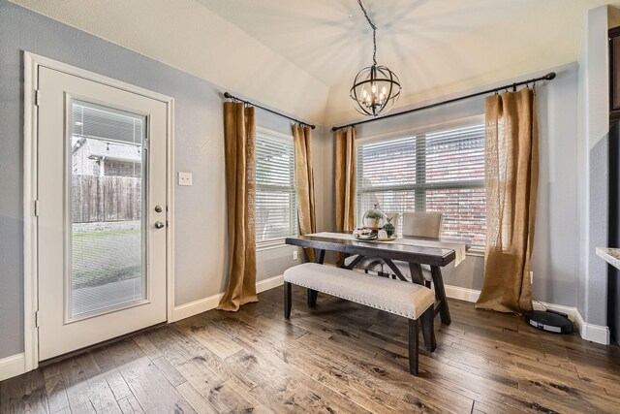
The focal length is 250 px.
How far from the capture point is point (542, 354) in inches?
72.1

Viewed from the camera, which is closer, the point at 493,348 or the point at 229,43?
the point at 493,348

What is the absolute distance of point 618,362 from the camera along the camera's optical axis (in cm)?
174

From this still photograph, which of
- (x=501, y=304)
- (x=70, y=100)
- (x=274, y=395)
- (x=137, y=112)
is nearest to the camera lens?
(x=274, y=395)

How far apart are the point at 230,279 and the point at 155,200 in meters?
1.13

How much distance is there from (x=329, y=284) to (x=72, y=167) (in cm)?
218

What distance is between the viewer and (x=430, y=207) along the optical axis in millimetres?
3215

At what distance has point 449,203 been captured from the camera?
10.1 ft

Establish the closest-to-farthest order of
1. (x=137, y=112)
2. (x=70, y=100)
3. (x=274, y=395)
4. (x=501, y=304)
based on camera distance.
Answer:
(x=274, y=395) → (x=70, y=100) → (x=137, y=112) → (x=501, y=304)

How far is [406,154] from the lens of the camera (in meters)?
3.42

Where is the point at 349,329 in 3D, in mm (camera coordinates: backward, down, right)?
(-2252, 1105, 355)

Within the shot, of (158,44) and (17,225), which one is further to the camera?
(158,44)

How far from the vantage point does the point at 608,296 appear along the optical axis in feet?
6.68

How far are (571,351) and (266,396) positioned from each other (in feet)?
7.38

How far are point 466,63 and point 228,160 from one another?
2820mm

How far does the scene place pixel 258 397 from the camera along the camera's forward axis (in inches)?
57.3

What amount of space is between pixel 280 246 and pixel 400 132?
2.28 meters

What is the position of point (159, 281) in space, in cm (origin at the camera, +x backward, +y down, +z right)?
(-230, 69, -139)

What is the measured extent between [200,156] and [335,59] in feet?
6.34

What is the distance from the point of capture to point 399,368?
5.54ft

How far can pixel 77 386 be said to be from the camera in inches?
61.0

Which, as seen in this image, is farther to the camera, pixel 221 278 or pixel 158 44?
pixel 221 278

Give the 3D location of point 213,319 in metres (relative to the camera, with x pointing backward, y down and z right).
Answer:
(-2.45, 1.11, -0.95)
